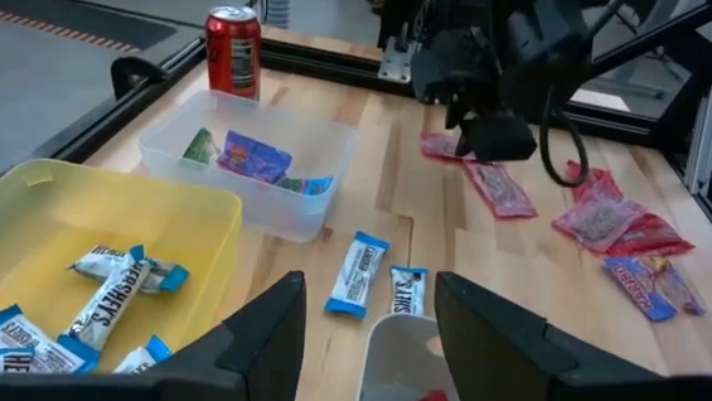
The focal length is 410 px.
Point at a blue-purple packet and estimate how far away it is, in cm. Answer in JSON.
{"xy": [631, 274], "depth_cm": 39.4}
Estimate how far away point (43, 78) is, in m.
2.21
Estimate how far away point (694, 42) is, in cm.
53.5
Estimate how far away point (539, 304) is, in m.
0.37
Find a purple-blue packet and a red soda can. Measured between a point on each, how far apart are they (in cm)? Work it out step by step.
Purple-blue packet: at (251, 158), depth ≈ 43.3 cm
Red soda can: at (232, 23), depth ≈ 46.8 cm
Difference in the image plane ≈ 16.4 cm
Depth difference = 46.8 − 43.3 = 3.5 cm
Straight-line distance = √(difference in the image plane² + depth difference²) = √(16.4² + 3.5²) = 16.8 cm
